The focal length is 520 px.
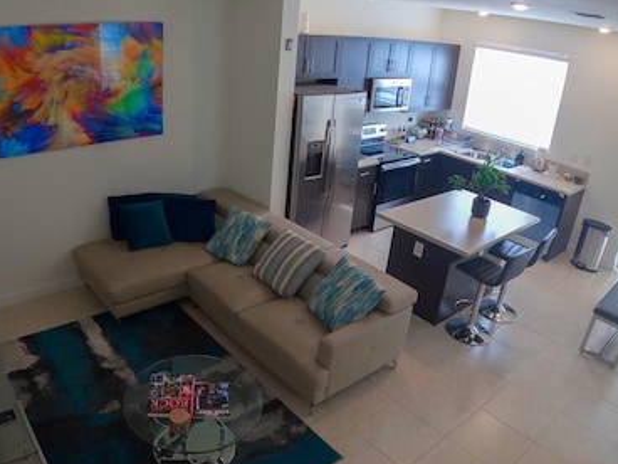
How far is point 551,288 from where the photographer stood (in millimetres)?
5922

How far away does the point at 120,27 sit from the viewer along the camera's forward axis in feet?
13.8

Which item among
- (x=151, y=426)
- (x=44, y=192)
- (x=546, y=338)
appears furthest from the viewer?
(x=546, y=338)

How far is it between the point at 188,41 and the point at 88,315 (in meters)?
2.66

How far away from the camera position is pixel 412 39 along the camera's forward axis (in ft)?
22.8

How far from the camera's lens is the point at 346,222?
6.08 m

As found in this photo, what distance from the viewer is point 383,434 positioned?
12.0 ft

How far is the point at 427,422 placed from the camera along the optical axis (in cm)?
383

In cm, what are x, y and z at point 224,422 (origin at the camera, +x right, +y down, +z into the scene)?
(-51, 111, 306)

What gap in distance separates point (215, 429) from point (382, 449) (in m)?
1.16

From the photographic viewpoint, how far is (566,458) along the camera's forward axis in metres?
3.78

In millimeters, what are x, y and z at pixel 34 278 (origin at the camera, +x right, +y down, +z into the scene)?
(-2477, 421, 4422)

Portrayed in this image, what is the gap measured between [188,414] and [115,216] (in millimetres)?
2253

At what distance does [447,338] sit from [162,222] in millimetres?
2712

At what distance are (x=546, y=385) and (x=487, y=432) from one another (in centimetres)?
87

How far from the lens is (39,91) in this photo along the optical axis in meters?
3.92

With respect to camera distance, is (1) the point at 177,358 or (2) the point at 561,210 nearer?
(1) the point at 177,358

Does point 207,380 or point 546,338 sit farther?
point 546,338

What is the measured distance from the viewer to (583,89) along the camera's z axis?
6298 mm

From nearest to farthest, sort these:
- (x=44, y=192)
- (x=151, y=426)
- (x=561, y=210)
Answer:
1. (x=151, y=426)
2. (x=44, y=192)
3. (x=561, y=210)

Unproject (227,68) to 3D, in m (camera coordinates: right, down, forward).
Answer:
(-0.83, -1.63, 5.10)

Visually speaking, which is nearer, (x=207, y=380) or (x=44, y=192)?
(x=207, y=380)

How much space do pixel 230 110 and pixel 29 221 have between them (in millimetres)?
2246
